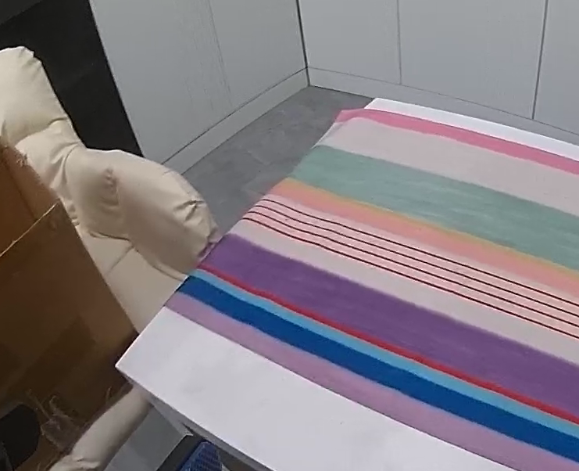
what is distance of the spot at pixel [499, 236] to the camera
Use cm. 47.4 cm.
What's the camera depth reading for the table at [337, 438]? Use cm. 35.6 cm.
Compared with the spot at pixel [23, 301], is the spot at pixel [126, 201] closer to the camera? Write 1 for yes and 0 for no. 0
Find the depth of the spot at pixel [68, 63]. Use cm. 114.6 cm.
Which is the more distant of the spot at pixel [481, 361] and the spot at pixel [286, 109]? The spot at pixel [286, 109].
camera to the spot at pixel [138, 151] distance pls
Use cm. 143.2 cm.
Any idea how far the table at [337, 438] is from the spot at pixel [23, 301]? Use cm. 29.4 cm.
